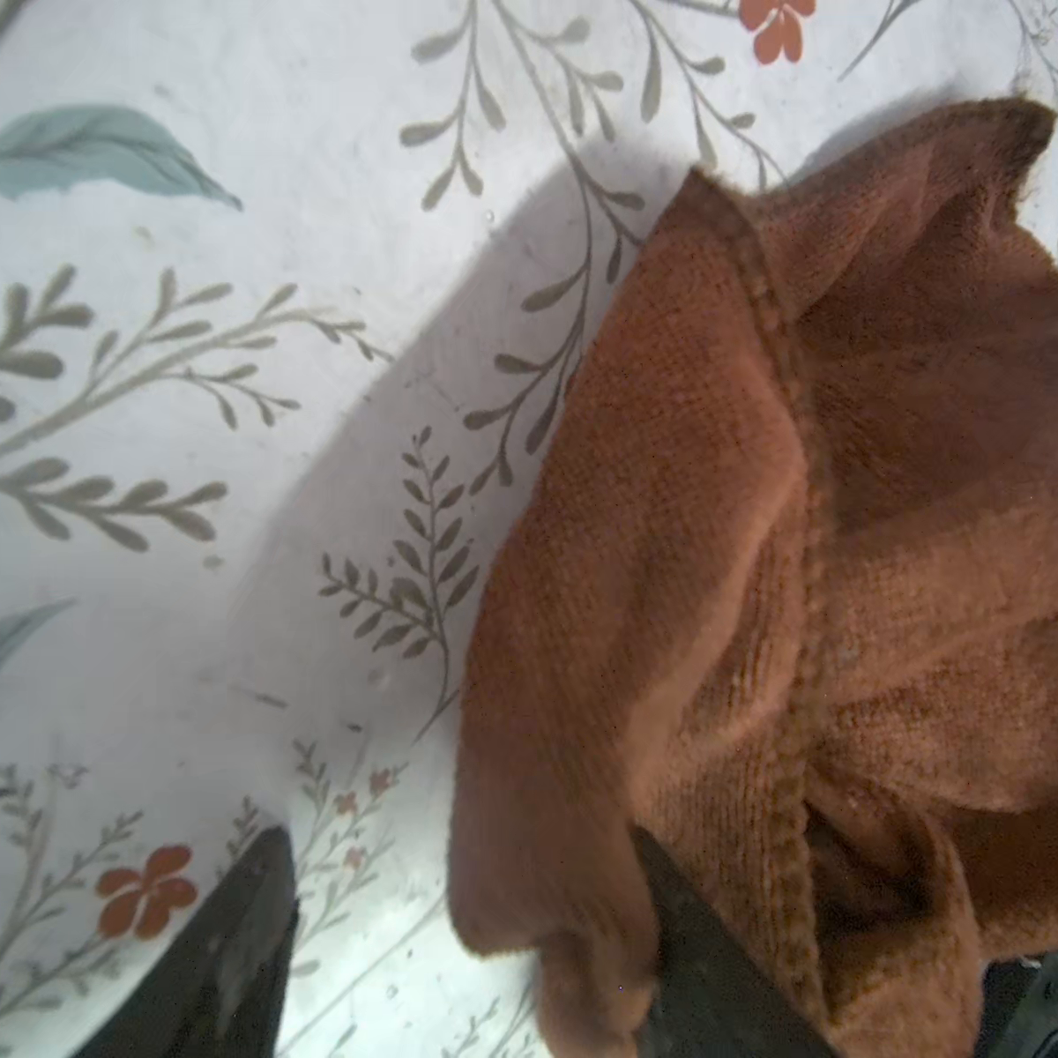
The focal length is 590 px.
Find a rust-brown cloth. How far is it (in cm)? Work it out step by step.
Location: (941, 663)
Edges: (616, 301), (1023, 953)
Size in the image = sqrt((1023 - 616)^2 + (953 - 301)^2) = 769 px
Actual size ≈ 13.8 cm
Distance from the camera = focal length * actual size / size in the image = 590 * 13.8 / 769 = 10.6 cm
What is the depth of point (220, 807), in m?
0.092
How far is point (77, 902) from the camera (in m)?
0.085
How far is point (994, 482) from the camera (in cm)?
9.9
